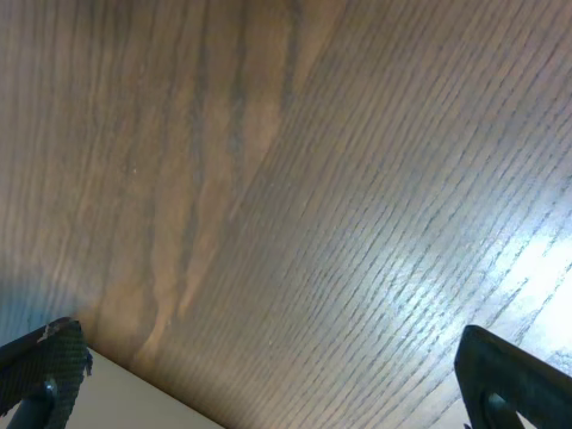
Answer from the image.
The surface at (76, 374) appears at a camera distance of 0.09 metres.
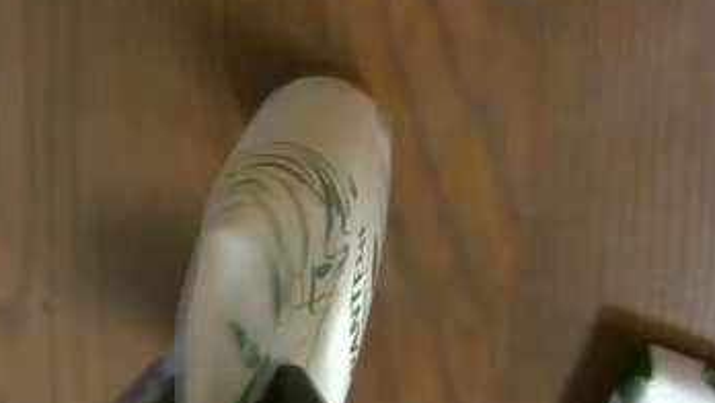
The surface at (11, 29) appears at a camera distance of 0.29 metres.
